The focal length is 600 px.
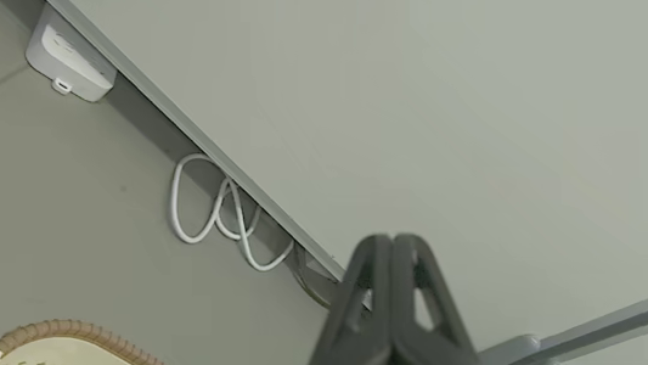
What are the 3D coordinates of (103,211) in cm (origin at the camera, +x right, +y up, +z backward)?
(-24.4, -3.3, -70.2)

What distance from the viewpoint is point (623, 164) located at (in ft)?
2.245

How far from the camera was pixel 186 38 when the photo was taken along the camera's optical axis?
69.9cm

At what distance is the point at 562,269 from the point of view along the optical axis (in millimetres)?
792

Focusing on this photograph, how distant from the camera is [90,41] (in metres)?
0.722

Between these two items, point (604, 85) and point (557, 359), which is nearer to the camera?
point (604, 85)

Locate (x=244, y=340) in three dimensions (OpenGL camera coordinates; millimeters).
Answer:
(-99, -201, -765)

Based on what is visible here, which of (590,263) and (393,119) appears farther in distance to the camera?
(590,263)

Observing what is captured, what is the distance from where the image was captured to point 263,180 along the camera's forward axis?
0.796 m

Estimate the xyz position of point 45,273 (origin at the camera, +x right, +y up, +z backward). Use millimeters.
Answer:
(-268, -89, -611)

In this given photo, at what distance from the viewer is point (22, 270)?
59.3 centimetres

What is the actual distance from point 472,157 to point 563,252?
20.2 centimetres

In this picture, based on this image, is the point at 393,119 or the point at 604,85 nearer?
the point at 604,85

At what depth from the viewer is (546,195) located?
72.9 centimetres

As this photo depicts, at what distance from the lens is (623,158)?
0.678 m

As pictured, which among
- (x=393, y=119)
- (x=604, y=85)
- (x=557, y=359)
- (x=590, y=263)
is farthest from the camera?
(x=557, y=359)

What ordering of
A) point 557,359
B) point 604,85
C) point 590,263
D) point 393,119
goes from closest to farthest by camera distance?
point 604,85, point 393,119, point 590,263, point 557,359

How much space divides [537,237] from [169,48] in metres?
0.518

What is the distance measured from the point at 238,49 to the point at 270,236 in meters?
0.308

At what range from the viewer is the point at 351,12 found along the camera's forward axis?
64.5 cm

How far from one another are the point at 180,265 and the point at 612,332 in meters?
0.637

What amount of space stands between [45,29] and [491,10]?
1.650 ft

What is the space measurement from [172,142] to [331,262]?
0.272 meters
